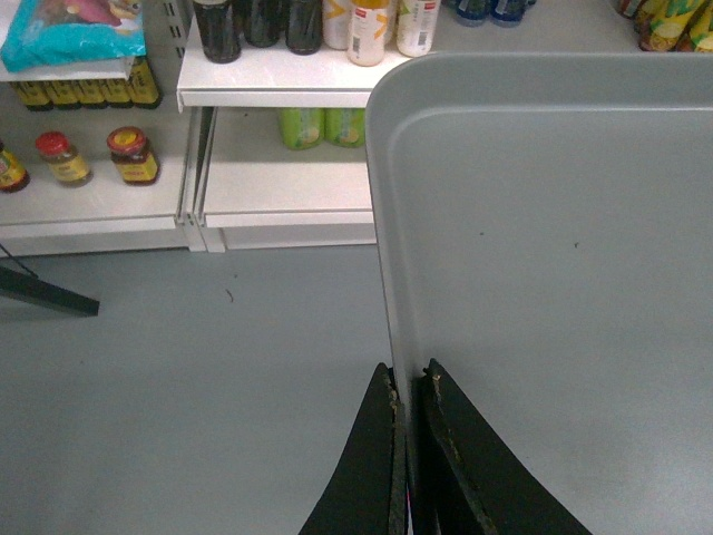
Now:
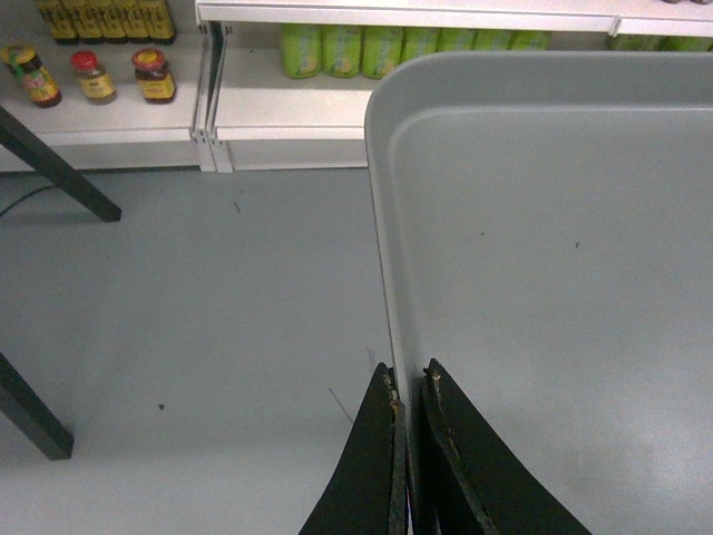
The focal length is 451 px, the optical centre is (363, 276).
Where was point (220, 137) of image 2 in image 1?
[209, 224]
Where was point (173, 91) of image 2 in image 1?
[156, 172]
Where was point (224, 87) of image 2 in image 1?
[214, 161]
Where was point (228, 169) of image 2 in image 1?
[220, 249]
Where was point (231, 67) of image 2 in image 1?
[222, 134]
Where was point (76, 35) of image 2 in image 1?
[48, 101]
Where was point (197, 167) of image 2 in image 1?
[186, 248]
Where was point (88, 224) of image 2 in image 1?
[59, 322]
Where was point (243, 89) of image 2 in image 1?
[235, 164]
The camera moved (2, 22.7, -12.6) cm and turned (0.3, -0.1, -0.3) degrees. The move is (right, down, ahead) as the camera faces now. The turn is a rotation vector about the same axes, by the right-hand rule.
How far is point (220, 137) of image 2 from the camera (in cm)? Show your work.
Same point in image 1: (209, 224)
Lens distortion: small
With the camera's turn undone = (209, 224) rotated by (-0.3, 0.1, 0.3) degrees = (210, 226)
Shift in y = 226 - 137 = 89 px
Pixels from centre = 226 - 276 = -50 px
Depth = (focal length * move down - pixels from centre * move ahead) / shift = (451 * 22.7 - (-50) * (-12.6)) / 89 = (10237.7 - 630) / 89 = 9607.7 / 89 = 108.0 cm
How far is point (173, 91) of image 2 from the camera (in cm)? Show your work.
Same point in image 1: (156, 172)
Lens distortion: small
With the camera's turn undone = (156, 172) rotated by (-0.3, 0.1, 0.3) degrees = (158, 173)
Shift in y = 173 - 91 = 82 px
Pixels from centre = 173 - 276 = -103 px
Depth = (focal length * move down - pixels from centre * move ahead) / shift = (451 * 22.7 - (-103) * (-12.6)) / 82 = (10237.7 - 1297.8) / 82 = 8939.9 / 82 = 109.0 cm
